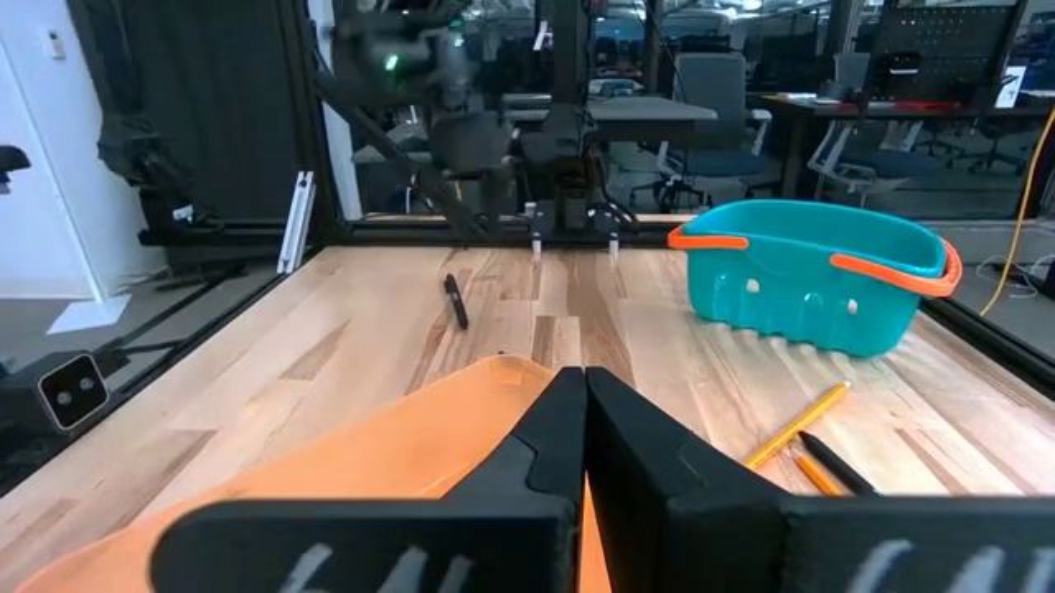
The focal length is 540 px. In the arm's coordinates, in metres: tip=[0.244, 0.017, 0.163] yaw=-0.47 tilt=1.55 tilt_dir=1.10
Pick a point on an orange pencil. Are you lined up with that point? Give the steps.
Orange pencil: at (833, 396)
Going straight down, the gripper lands: below the image
Offset right in the image ≈ 0.218 m
Offset up in the image ≈ 0.257 m
Image right, in the arm's axes = (cos(yaw), sin(yaw)) = (cos(-0.47), sin(-0.47)) = (0.892, -0.453)
Image up, in the arm's axes = (-sin(yaw), cos(yaw)) = (0.453, 0.892)
Move = offset right × image right + offset up × image up = 0.218 × (0.892, -0.453) + 0.257 × (0.453, 0.892) = (0.311, 0.130) m
Goal = tip + move = (0.244, 0.017) + (0.311, 0.130) = (0.555, 0.147) m
Length of the move = √(0.311² + 0.130²) = 0.337 m
Lined up (within 0.02 m)? 0.337 ≥ 0.02, so no
